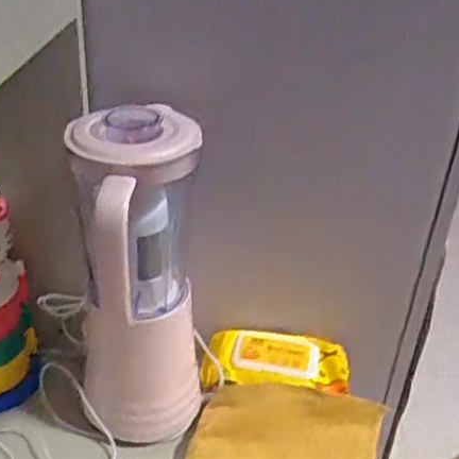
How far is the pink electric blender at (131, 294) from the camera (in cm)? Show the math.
Edge pixels: (131, 104), (131, 444)
Real size ≈ 34.2 cm
Apparent size = 444 - 104 = 340 px
Focal length ≈ 640 px
Distance = focal length · real size / apparent size = 640 · 34.2 / 340 = 64.4 cm
